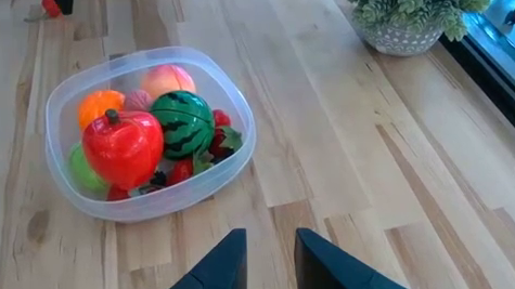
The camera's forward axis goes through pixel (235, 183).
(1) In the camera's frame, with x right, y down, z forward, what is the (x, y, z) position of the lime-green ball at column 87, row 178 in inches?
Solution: (-4.9, -0.2, 11.2)
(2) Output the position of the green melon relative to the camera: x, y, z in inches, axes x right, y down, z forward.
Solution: (-1.9, -2.3, 11.2)
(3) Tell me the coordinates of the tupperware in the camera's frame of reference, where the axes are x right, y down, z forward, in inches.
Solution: (-4.8, -4.3, 13.7)
